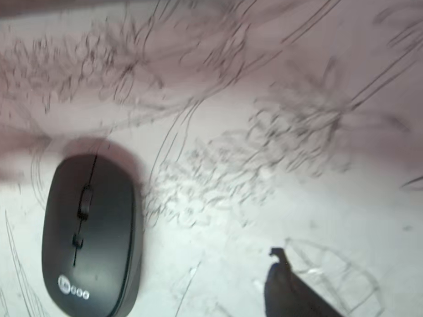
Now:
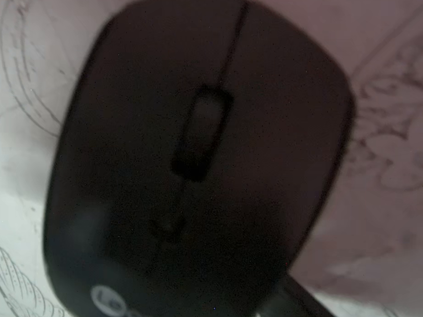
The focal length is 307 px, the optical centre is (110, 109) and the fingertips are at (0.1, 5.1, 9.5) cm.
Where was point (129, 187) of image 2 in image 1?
[65, 227]
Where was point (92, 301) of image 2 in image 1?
[58, 287]
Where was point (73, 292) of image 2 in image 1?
[51, 286]
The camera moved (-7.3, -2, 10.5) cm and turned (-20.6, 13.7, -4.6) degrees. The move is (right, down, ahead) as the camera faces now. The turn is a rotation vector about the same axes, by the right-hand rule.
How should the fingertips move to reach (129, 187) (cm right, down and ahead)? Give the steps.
Same point in image 1: (65, 227)
Lens distortion: small
Without the rotation = (65, 227) rotated by (20.6, -13.7, 4.6) degrees = (-14, 108)
Shift in x = -14 - 129 = -143 px
Pixels from centre = -14 - 110 = -124 px
Depth = (focal length * move right - pixels from centre * move ahead) / shift = (307 * (-7.3) - (-124) * 10.5) / (-143) = (-2241.1 - (-1302)) / (-143) = -939.1 / (-143) = 6.6 cm
Right of the camera = (x - centre x) * depth / focal length = (129 - 110) * 6.6 / 307 = 0.4 cm
Down from the camera = (y - centre y) * depth / focal length = (187 - 109) * 6.6 / 307 = 1.7 cm
Offset = (right, down, depth) - fingertips = (0.4, 1.7, 6.6) - (0.1, 5.1, 9.5) = (0.3, -3.4, -2.9) cm
Is that point where the fingertips would close? no
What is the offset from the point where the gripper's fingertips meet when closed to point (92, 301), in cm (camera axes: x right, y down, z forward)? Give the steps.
Same point in image 1: (58, 287)
Lens distortion: small
Without the rotation = (58, 287) rotated by (20.6, -13.7, 4.6) degrees = (-20, 160)
Shift in y = 160 - 301 = -141 px
Pixels from centre = 160 - 109 = 51 px
Depth = (focal length * move down - pixels from centre * move ahead) / shift = (307 * (-2) - 51 * 10.5) / (-141) = (-614 - 535.5) / (-141) = -1149.5 / (-141) = 8.2 cm
Right of the camera ~ -0.5 cm
Down from the camera ~ 4.8 cm
Offset = (right, down, depth) - fingertips = (-0.5, 4.8, 8.2) - (0.1, 5.1, 9.5) = (-0.6, -0.3, -1.3) cm
Is that point where the fingertips would close? yes
